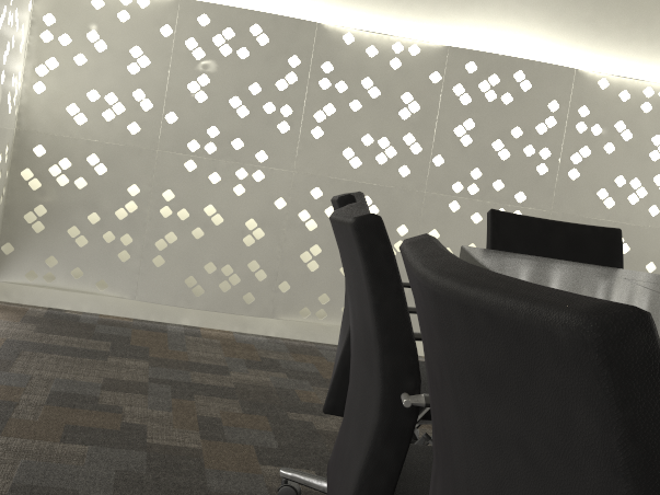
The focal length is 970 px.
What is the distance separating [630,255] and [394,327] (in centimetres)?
357

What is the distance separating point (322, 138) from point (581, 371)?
3.71 m

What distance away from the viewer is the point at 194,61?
408 centimetres

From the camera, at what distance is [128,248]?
13.5ft

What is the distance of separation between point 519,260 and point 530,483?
1703 millimetres

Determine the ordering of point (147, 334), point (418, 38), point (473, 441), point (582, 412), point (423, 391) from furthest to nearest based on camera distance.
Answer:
point (418, 38), point (147, 334), point (423, 391), point (473, 441), point (582, 412)

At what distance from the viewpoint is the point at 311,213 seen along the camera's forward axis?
424cm

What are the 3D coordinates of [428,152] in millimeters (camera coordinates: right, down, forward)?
(435, -420, 4310)

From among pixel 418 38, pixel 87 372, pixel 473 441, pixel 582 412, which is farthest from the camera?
pixel 418 38

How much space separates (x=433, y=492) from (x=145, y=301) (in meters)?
3.36

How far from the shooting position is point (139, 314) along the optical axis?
4302mm

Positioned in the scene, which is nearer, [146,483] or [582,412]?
[582,412]

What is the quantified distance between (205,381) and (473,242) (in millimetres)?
1568

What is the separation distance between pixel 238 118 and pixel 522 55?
4.48 feet

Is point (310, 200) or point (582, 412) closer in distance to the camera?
point (582, 412)

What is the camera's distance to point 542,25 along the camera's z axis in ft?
14.7

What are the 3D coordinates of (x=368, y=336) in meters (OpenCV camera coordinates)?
(0.05, 0.11, 1.25)

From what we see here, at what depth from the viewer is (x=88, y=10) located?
13.1 ft

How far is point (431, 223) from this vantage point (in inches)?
171

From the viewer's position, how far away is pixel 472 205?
4395mm

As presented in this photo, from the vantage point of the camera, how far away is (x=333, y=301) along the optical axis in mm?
4325

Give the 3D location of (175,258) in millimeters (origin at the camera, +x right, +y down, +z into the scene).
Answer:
(-665, 49, 4158)
